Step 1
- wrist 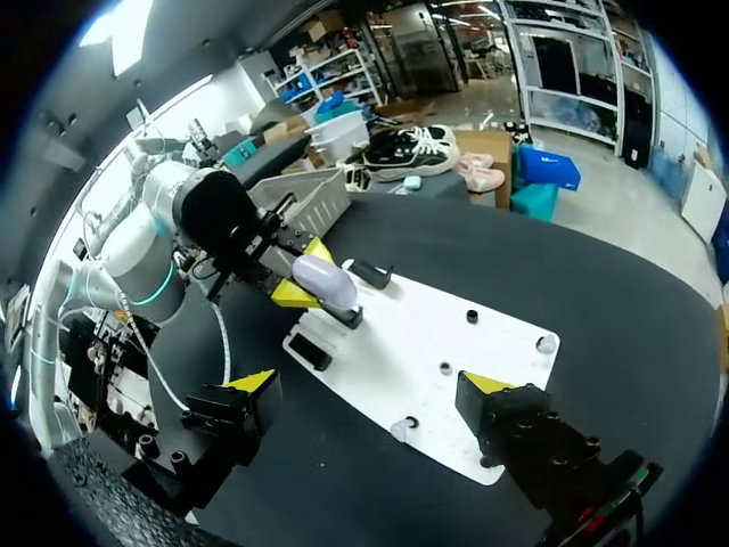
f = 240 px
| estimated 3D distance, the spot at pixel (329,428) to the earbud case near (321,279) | 0.17m |
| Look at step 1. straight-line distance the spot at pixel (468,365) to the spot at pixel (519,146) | 1.36m |
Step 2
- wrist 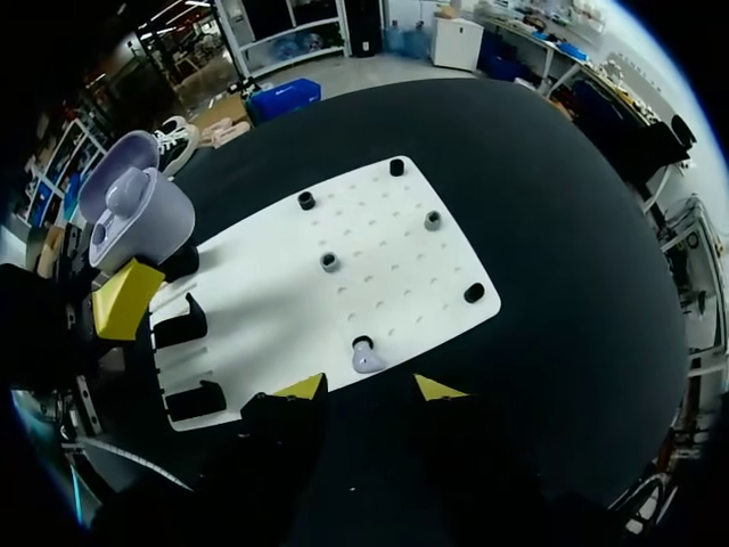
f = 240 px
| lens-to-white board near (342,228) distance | 0.18m |
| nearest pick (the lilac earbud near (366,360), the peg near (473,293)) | The lilac earbud |
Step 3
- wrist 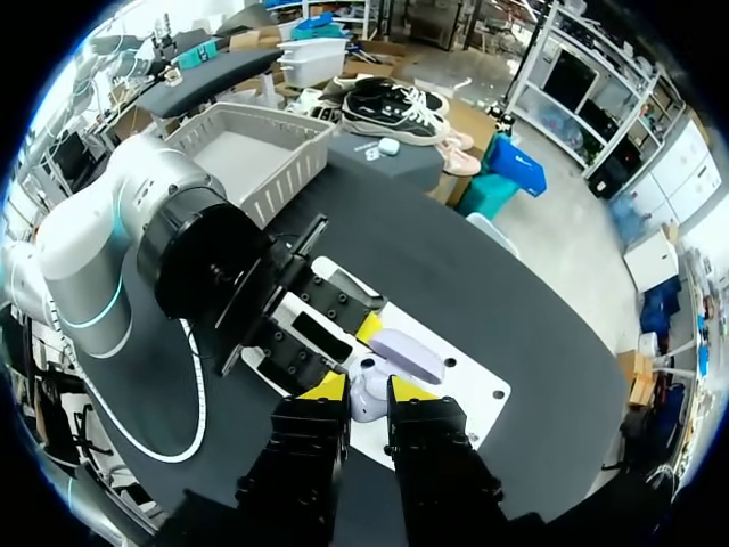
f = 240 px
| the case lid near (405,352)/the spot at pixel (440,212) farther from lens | The spot at pixel (440,212) |
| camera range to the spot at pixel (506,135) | 1.03m |
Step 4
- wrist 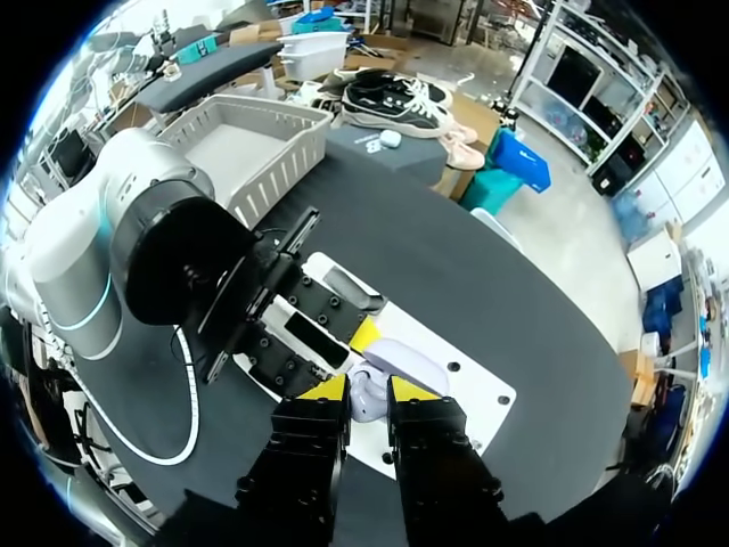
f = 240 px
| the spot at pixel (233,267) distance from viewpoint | 0.12m |
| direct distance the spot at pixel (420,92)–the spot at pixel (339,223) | 0.51m |
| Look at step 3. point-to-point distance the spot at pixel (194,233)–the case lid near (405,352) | 0.12m |
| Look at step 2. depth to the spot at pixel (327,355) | 0.15m |
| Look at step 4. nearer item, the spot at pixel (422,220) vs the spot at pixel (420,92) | The spot at pixel (422,220) |
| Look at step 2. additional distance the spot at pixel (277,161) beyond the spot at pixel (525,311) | 0.06m |
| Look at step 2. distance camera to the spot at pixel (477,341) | 0.15m |
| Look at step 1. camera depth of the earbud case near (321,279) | 0.17m |
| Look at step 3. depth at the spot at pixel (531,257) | 1.24m |
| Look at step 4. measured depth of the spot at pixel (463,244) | 0.30m |
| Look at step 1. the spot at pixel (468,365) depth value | 0.21m |
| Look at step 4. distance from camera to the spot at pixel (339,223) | 0.30m |
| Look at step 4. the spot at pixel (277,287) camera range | 0.13m |
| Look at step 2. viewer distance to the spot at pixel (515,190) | 0.19m |
